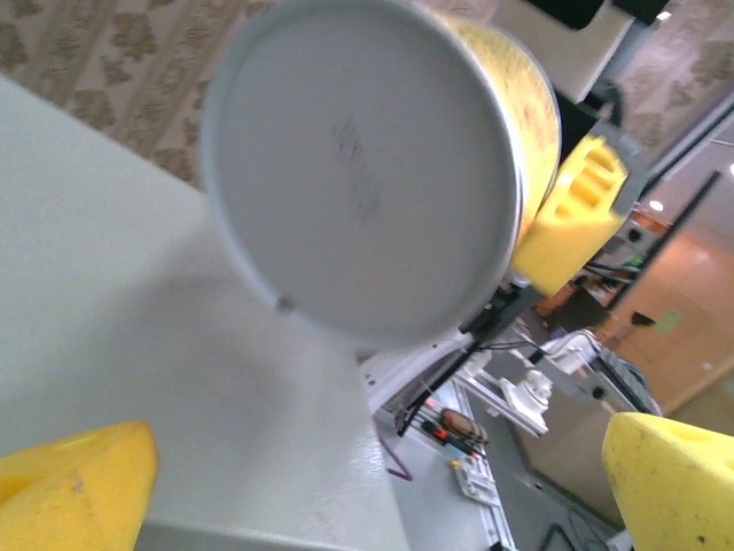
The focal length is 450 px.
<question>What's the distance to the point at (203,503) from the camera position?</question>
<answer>About 13.0 cm</answer>
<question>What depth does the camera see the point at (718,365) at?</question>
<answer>About 396.6 cm</answer>
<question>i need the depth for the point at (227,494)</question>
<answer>About 13.8 cm</answer>
